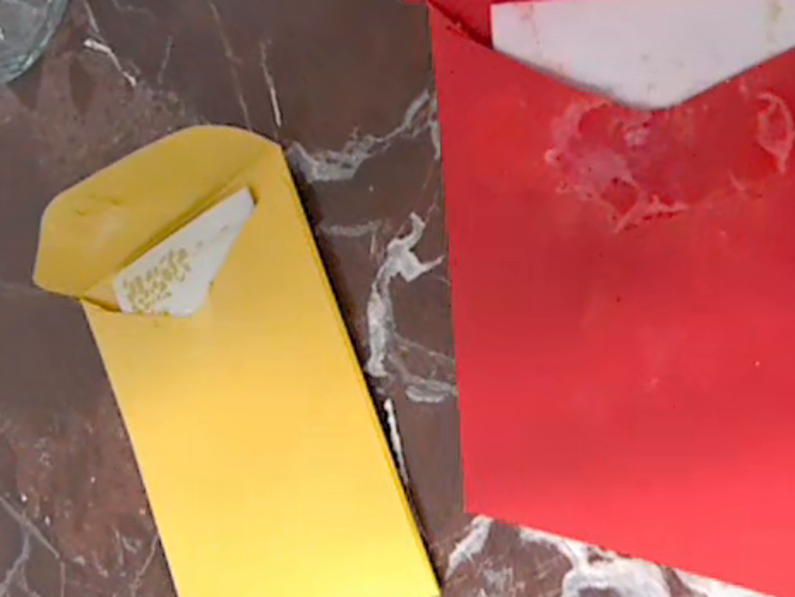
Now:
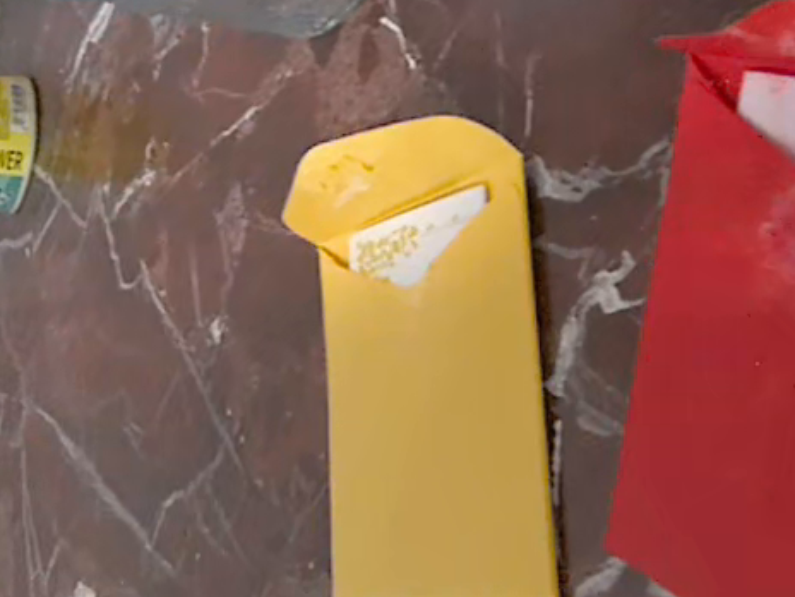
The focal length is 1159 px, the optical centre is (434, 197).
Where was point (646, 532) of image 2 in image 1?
[505, 482]
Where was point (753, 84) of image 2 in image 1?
[502, 17]
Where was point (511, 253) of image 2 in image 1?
[294, 248]
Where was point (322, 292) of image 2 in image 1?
[97, 343]
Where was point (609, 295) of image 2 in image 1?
[407, 263]
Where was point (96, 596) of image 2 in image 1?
out of view
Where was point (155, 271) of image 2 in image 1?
out of view
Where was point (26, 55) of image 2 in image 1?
out of view
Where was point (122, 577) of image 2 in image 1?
out of view
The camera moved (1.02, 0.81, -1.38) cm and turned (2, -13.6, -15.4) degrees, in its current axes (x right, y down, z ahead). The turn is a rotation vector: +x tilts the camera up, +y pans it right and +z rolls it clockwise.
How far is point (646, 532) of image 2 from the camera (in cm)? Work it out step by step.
Same point in image 1: (505, 482)
Lens distortion: small, but non-square pixels can throw off triangulation
Depth ≈ 26.2 cm
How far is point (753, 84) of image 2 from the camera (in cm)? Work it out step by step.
Same point in image 1: (502, 17)
Lens distortion: small, but non-square pixels can throw off triangulation
Depth ≈ 24.5 cm
